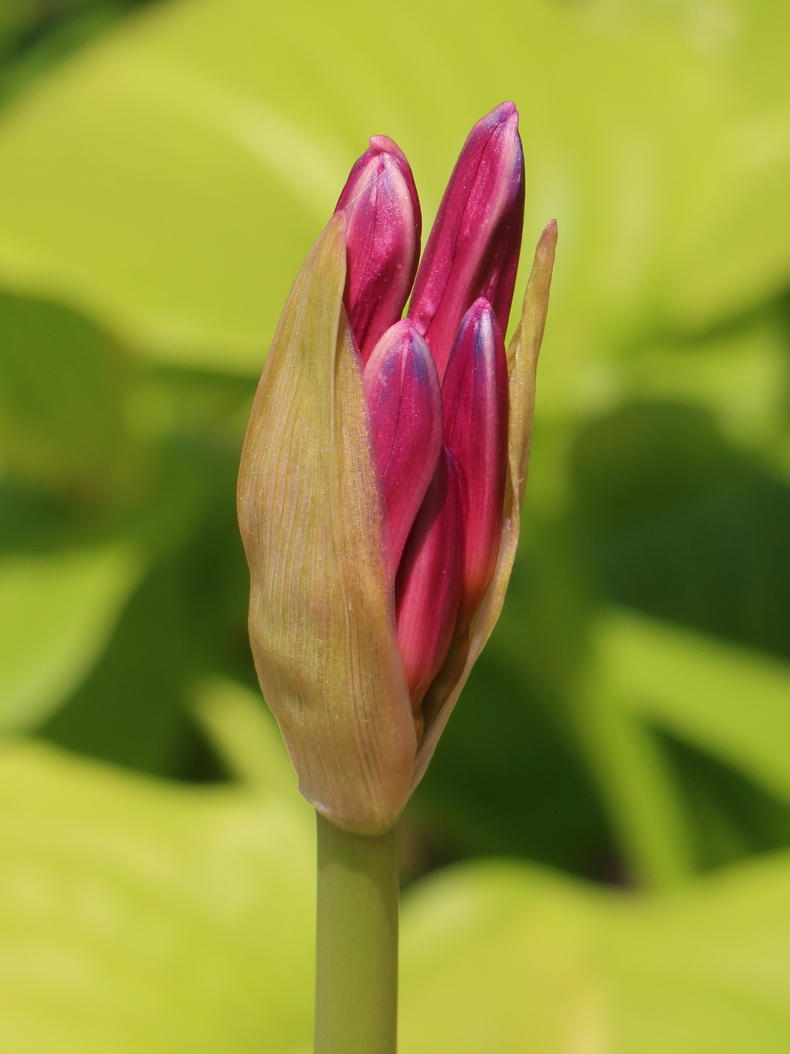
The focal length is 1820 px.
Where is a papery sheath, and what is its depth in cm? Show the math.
Location: (323, 563)
Edges: (331, 221), (347, 829)
Apparent size = sqrt((347 - 331)^2 + (829 - 221)^2) = 608 px
Real size: about 6.0 cm
Distance from the camera = focal length * real size / apparent size = 1820 * 6.0 / 608 = 18.0 cm
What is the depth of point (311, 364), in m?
0.173
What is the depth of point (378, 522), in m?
0.176
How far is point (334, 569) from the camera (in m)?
0.178
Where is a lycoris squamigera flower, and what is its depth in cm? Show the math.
Location: (392, 471)
Edges: (334, 819), (497, 108)
Apparent size = sqrt((497 - 334)^2 + (819 - 108)^2) = 729 px
Real size: about 7.2 cm
Distance from the camera = focal length * real size / apparent size = 1820 * 7.2 / 729 = 18.0 cm
